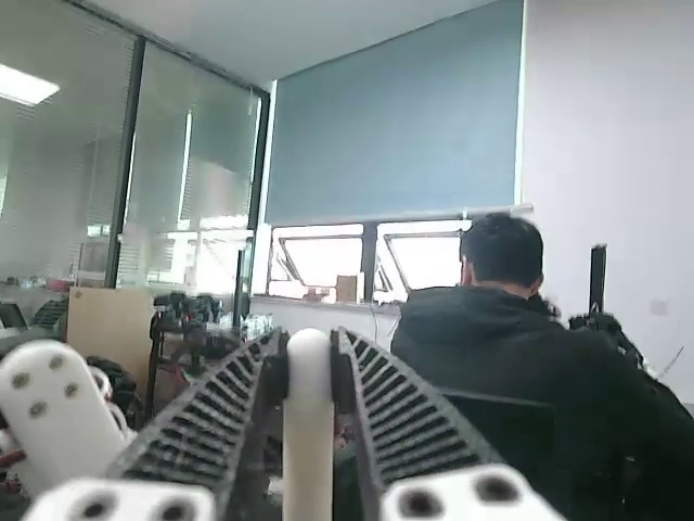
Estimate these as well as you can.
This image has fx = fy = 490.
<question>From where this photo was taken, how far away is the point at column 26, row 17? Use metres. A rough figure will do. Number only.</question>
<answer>2.69</answer>
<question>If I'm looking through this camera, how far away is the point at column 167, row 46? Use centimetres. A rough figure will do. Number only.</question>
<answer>324</answer>
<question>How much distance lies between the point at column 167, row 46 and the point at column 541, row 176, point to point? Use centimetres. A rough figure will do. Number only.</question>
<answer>248</answer>
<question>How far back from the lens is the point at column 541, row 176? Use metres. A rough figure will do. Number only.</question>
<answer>2.33</answer>
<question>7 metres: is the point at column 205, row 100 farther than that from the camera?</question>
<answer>no</answer>
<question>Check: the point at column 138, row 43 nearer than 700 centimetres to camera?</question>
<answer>yes</answer>
